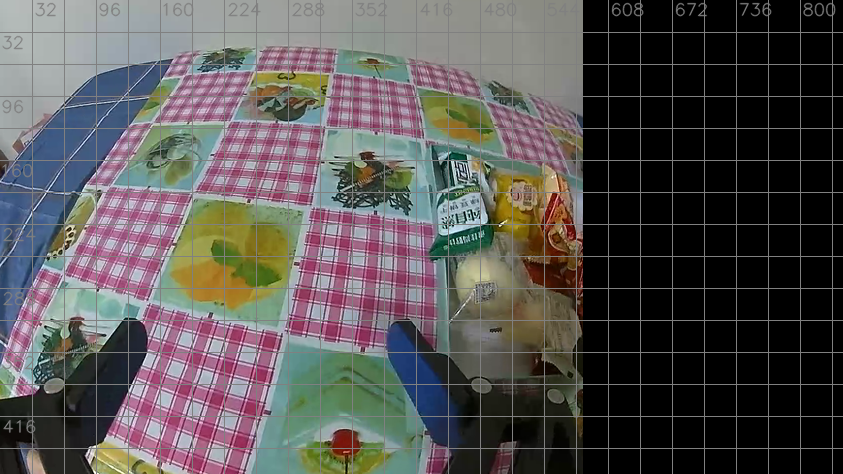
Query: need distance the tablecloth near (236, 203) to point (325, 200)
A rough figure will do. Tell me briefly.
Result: Estimated: 0.09 m.
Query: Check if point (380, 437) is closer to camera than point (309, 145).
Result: yes
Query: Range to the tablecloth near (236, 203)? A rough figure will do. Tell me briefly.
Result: Maybe 0.30 m.
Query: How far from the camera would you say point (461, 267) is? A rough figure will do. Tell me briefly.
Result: That's 0.21 m.
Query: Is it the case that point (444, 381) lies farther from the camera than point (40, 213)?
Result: no
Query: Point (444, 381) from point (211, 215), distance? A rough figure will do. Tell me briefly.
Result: About 0.26 m apart.
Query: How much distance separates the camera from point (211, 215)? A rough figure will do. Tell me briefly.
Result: 0.30 m.
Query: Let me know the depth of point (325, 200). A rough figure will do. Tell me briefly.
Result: 0.30 m from the camera.
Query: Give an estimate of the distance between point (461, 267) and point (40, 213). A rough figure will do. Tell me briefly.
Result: The distance is about 0.49 m.
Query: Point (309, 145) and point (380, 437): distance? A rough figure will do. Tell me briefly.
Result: Straight line: 0.30 m.
